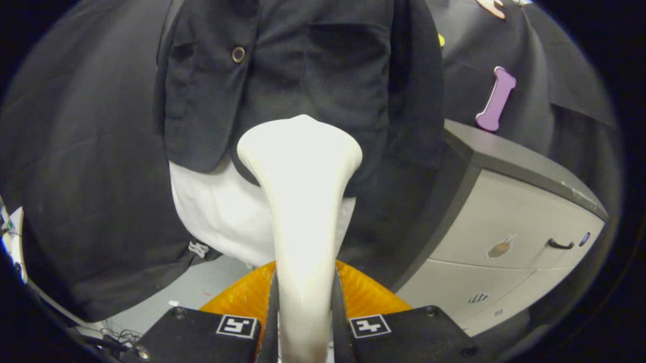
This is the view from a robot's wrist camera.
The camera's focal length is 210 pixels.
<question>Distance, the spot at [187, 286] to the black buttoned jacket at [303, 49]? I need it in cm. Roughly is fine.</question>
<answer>I'd say 128 cm.</answer>
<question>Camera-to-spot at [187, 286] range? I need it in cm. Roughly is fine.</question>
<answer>About 85 cm.</answer>
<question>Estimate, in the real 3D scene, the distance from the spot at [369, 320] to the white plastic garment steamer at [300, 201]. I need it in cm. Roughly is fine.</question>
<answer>approx 9 cm</answer>
